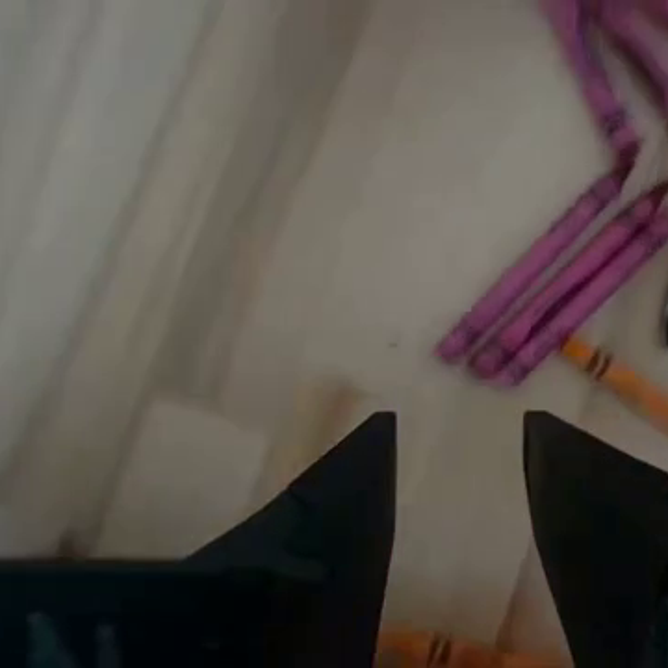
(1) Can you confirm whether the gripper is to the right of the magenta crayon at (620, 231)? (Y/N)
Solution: N
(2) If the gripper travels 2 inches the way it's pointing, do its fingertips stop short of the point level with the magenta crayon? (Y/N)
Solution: Y
